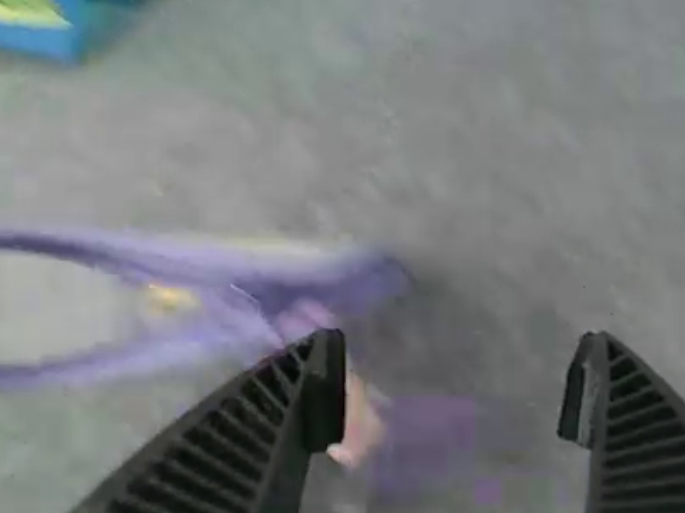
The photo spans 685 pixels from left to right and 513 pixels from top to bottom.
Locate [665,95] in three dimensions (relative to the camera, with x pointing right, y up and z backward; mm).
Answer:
(173, 86, -394)

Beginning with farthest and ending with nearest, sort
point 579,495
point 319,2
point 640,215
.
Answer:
point 319,2, point 640,215, point 579,495

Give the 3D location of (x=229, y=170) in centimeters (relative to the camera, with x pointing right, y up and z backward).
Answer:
(-6.5, 5.1, -45.0)

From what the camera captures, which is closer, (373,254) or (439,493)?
(439,493)

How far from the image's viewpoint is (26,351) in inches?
16.36

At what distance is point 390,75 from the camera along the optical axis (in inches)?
18.11

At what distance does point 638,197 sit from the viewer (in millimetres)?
364

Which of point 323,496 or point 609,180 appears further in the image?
point 609,180

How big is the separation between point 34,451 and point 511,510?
22.4 cm

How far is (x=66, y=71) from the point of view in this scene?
0.547 meters

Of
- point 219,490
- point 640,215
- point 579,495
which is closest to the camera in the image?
point 219,490

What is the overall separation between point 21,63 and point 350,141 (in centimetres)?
27.8

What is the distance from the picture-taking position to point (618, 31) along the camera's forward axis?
43.0 cm

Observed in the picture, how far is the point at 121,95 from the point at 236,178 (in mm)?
127

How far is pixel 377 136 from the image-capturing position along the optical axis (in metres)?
0.434

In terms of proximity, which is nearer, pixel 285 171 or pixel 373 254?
pixel 373 254

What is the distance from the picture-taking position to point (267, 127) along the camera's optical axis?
462 millimetres

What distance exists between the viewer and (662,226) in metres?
0.352

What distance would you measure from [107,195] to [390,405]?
22.6 cm

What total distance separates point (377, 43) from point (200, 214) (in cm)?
15.7

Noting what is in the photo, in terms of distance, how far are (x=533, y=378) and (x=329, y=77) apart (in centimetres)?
23.7

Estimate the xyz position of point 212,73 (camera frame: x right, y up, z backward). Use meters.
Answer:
(-0.085, 0.120, -0.504)

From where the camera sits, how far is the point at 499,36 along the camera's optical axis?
454 millimetres
